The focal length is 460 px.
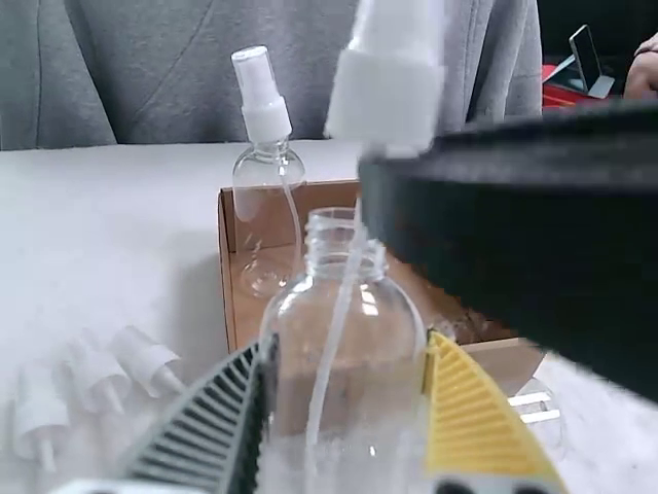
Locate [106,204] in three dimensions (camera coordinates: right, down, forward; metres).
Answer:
(-0.218, -0.043, 0.453)

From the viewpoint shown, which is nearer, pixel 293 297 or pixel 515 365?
pixel 293 297

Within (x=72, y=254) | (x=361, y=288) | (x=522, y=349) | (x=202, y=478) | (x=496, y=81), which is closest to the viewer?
(x=202, y=478)

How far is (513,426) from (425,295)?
24.6 centimetres

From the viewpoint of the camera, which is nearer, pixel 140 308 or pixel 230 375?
pixel 230 375

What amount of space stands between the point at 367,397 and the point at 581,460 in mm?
194

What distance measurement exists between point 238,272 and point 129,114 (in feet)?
0.962

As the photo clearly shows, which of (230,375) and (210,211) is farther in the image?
(210,211)

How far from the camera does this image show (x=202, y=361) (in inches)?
12.26

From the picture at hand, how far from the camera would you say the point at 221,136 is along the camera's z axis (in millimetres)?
558

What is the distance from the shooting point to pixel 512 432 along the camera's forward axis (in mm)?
108

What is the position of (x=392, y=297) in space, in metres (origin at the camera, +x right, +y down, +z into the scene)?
(0.018, 0.015, 0.138)

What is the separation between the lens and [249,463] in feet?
0.359

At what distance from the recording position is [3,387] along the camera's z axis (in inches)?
11.54

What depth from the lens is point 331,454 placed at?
14.0cm

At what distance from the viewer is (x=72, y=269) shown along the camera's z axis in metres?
0.380

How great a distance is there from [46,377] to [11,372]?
0.025 metres

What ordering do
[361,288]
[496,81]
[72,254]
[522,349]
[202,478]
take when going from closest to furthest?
[202,478], [361,288], [522,349], [72,254], [496,81]

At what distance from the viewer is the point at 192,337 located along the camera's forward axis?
1.077 feet

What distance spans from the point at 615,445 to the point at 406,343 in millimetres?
211

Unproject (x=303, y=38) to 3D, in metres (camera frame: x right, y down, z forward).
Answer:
(-0.029, -0.225, 0.499)

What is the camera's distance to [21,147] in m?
0.546

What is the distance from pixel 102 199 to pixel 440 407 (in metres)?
0.432
